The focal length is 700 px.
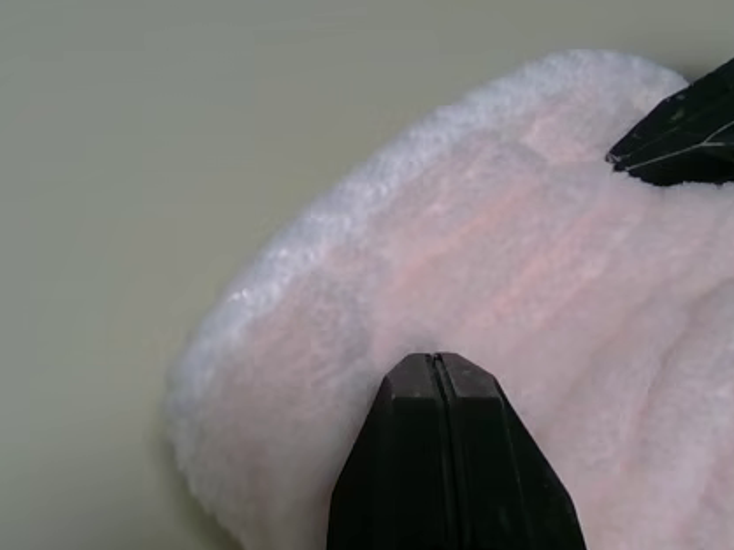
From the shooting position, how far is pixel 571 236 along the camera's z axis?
18.9 centimetres

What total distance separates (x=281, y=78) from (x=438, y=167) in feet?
0.23

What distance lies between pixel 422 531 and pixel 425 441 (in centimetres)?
1.8

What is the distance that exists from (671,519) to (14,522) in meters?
0.13

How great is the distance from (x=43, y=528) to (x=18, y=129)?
0.13m

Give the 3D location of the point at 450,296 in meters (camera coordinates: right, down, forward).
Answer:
(0.020, 0.006, 0.172)

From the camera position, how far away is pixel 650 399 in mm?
153

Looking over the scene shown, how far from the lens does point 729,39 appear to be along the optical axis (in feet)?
0.84

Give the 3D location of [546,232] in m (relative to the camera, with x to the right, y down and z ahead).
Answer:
(0.049, -0.011, 0.189)

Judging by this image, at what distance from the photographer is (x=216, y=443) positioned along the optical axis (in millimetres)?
145

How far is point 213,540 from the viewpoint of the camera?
137 mm

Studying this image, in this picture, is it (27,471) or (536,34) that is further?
(536,34)

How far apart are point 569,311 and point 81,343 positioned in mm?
118

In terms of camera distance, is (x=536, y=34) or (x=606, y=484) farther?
(x=536, y=34)

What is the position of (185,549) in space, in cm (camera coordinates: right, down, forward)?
(-3.6, 5.5, 13.6)

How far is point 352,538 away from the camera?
10.3 centimetres

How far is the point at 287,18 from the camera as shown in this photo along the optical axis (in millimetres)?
253

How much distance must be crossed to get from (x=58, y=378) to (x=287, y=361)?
0.05 meters

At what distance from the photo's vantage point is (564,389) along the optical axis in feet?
0.51

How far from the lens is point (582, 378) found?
0.16 meters

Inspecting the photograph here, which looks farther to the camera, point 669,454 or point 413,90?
point 413,90
